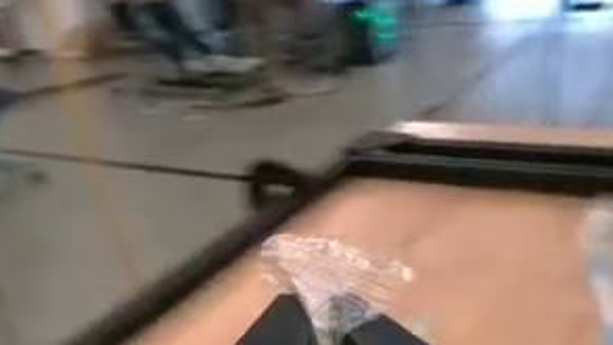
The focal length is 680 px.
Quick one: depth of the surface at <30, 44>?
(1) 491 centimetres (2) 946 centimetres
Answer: (1) 491 centimetres
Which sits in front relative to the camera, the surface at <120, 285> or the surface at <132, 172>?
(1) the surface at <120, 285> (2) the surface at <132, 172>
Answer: (1) the surface at <120, 285>
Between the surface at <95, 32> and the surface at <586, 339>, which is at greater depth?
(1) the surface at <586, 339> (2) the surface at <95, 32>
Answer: (2) the surface at <95, 32>
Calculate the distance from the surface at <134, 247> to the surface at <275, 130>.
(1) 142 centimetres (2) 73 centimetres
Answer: (1) 142 centimetres
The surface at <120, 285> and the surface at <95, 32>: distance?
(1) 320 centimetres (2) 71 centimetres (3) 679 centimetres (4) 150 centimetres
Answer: (1) 320 centimetres
